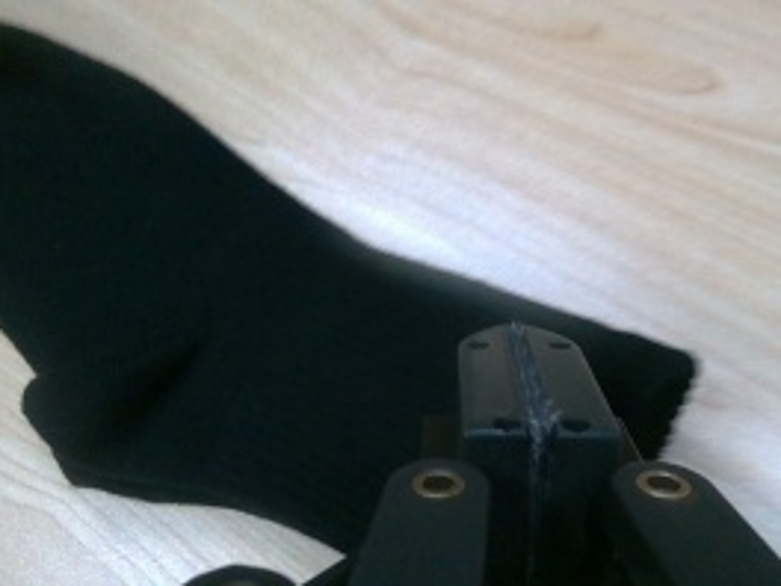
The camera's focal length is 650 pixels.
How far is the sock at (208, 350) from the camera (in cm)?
18.3
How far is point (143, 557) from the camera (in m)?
0.158
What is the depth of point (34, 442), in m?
0.173
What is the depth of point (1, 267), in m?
0.190
